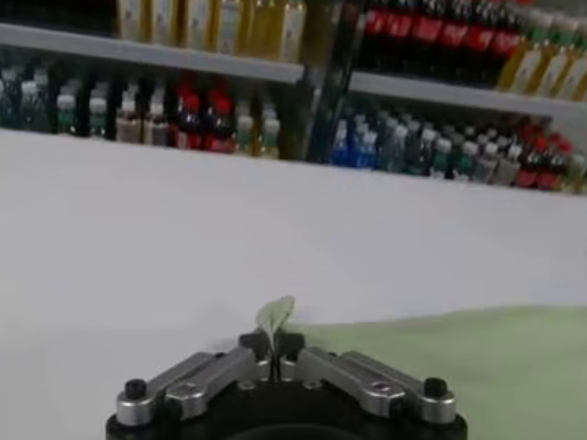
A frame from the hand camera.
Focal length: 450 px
The distance from the camera to the spot at 41,188 is 11.9 inches.
The spot at 240,161 and the spot at 121,133 sit about 30.7 inches from each other.
Seen from the camera, the spot at 324,21 lies at a depth of 39.3 inches.
Judging by eye, the spot at 29,65 is 43.4 inches from the camera.
The spot at 475,347 has a depth from the camera of 10.7 inches.
